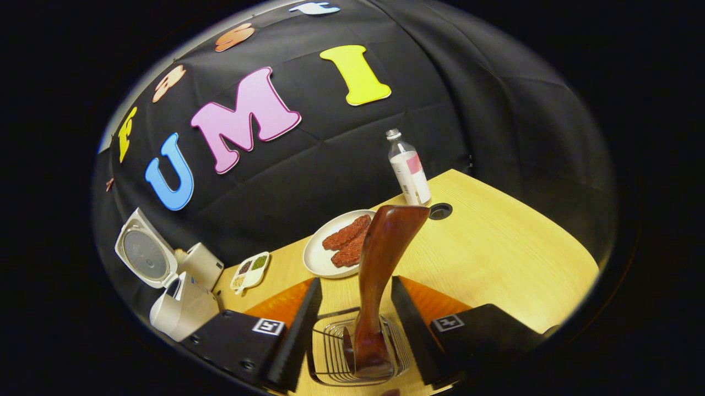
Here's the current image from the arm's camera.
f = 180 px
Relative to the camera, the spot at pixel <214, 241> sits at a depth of 564 millimetres.
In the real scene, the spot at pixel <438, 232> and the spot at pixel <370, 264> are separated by 253 millimetres, point to point.
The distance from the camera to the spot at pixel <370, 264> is 95 millimetres.
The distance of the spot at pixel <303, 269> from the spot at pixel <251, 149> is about 442 millimetres.
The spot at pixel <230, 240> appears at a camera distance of 578 millimetres.
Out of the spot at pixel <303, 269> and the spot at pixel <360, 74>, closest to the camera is the spot at pixel <303, 269>.
